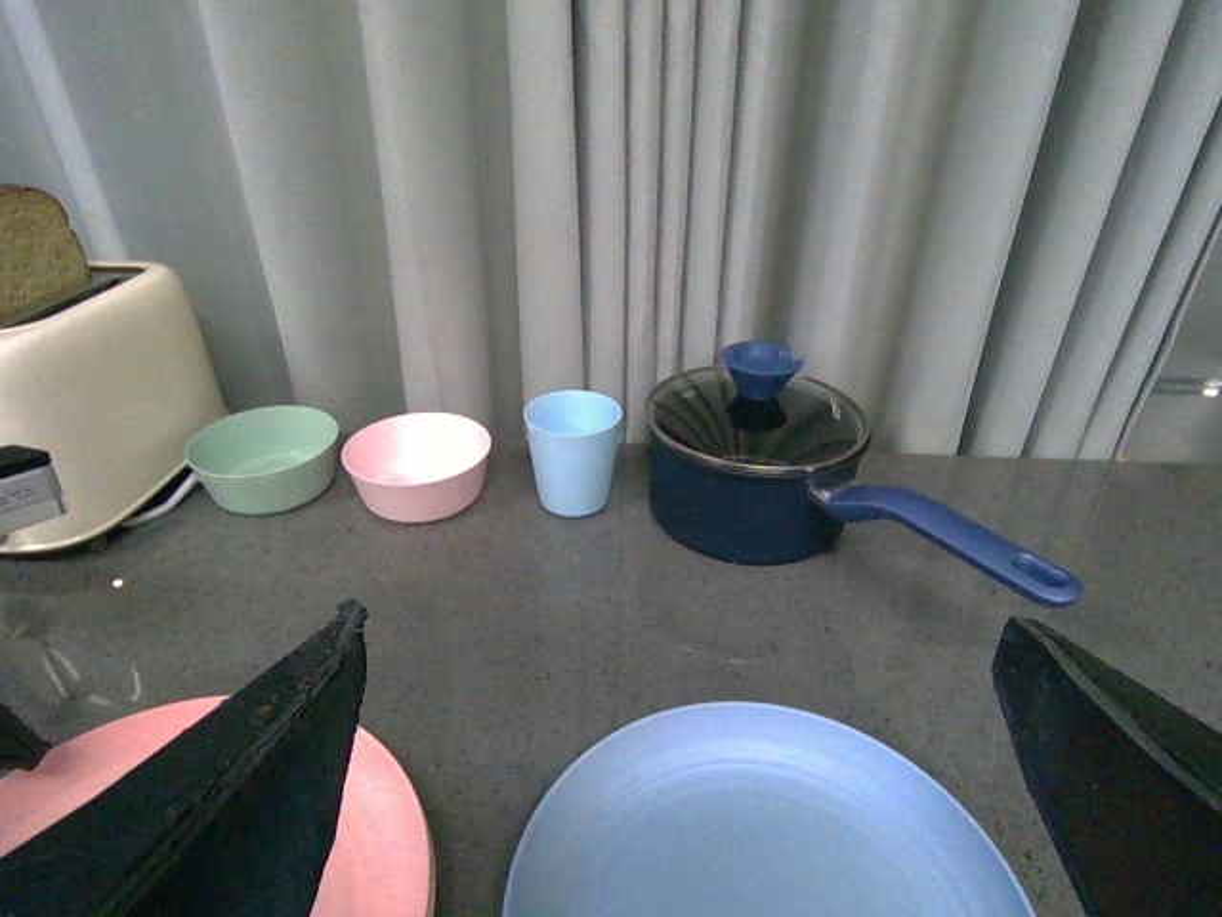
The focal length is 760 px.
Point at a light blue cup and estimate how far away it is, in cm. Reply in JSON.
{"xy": [573, 449], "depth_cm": 56.0}
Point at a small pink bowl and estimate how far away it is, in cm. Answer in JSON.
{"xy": [417, 467], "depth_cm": 65.0}
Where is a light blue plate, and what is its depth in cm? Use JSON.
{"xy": [764, 822], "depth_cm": 37.1}
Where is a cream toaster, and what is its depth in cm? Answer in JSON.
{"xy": [88, 409], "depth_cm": 53.3}
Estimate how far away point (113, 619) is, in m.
0.49
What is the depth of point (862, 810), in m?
0.37
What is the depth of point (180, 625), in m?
0.49
